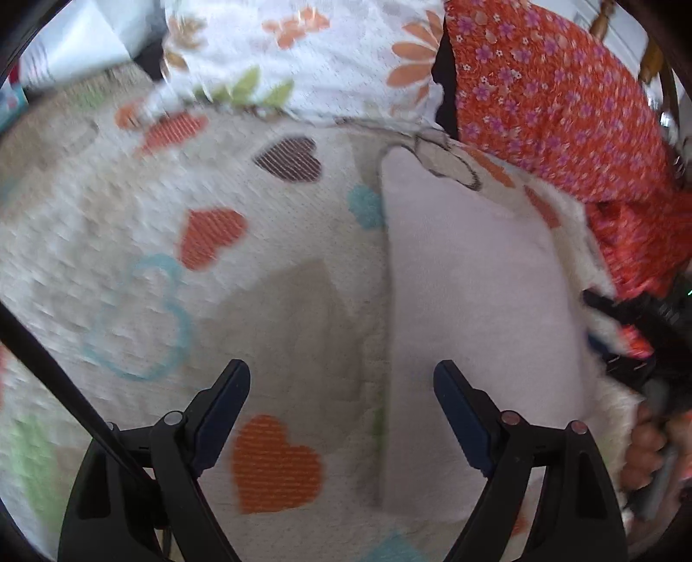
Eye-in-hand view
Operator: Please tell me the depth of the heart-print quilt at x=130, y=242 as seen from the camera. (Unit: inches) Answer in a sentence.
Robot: The range from the camera to the heart-print quilt at x=130, y=242 is 6.5 inches.
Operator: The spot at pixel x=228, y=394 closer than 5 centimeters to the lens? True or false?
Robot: false
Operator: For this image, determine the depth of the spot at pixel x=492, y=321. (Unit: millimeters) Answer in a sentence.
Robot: From the viewpoint of this photo, the spot at pixel x=492, y=321 is 165 millimeters away.
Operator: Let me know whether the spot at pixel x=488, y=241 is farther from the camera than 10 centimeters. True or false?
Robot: true
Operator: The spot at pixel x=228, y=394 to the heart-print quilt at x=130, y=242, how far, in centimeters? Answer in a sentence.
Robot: The estimated distance from the heart-print quilt at x=130, y=242 to the spot at pixel x=228, y=394 is 16.9 centimeters.
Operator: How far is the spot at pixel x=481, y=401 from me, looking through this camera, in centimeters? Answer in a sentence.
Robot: The distance between the lens and the spot at pixel x=481, y=401 is 8.2 centimeters.
